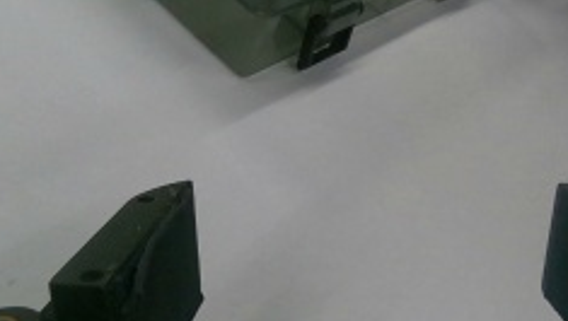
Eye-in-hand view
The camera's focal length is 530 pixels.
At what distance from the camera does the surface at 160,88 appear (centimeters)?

19.7 cm

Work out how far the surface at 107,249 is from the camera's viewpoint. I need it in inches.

3.0 in

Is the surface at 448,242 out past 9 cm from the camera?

Yes

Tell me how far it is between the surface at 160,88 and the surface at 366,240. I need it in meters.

0.092 m

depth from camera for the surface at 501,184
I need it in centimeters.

21.6 cm

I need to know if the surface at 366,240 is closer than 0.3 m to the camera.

Yes

